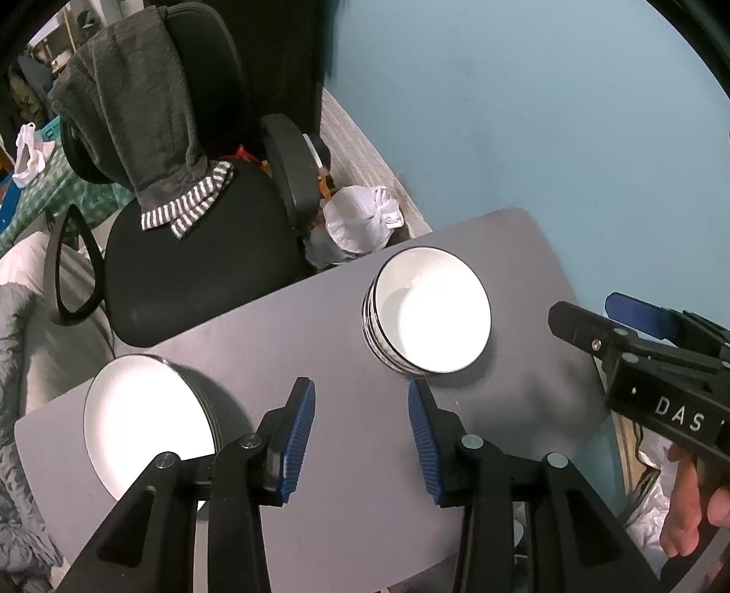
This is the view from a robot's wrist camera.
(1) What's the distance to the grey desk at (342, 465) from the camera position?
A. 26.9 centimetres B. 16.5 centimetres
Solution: A
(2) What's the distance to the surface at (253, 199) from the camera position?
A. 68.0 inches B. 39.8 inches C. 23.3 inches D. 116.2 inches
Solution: C
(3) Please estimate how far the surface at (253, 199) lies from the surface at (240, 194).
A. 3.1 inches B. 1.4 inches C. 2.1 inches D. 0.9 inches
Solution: B
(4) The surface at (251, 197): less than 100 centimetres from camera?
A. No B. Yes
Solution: B
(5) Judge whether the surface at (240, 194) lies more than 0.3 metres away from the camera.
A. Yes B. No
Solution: A
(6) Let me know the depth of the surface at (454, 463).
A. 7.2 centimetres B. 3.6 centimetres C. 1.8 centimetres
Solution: A
